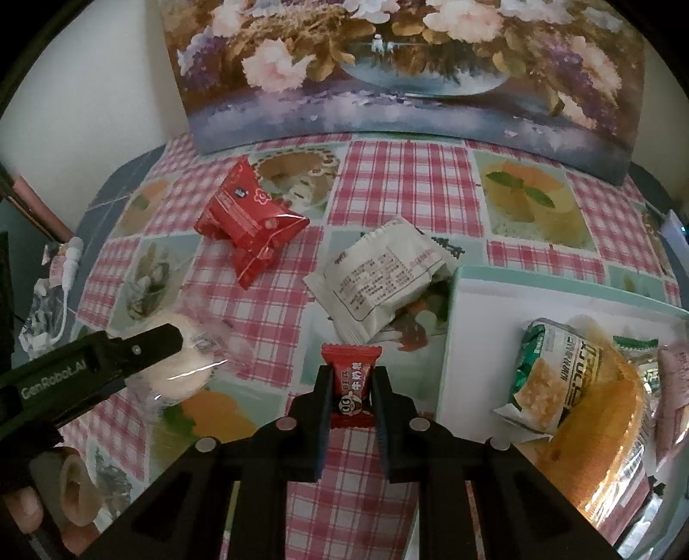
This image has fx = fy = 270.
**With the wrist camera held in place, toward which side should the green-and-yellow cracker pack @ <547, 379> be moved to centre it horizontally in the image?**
Left

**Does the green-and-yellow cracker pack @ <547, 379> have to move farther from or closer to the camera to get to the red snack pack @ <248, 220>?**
Farther

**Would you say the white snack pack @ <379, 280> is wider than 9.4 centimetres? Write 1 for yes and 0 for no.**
0

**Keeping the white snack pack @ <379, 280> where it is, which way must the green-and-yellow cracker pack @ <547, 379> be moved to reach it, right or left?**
Left

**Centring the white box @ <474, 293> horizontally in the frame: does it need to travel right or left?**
Left

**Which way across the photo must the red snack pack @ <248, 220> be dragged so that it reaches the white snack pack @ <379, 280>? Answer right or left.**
Right

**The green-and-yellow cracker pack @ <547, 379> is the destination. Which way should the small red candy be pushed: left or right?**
Right

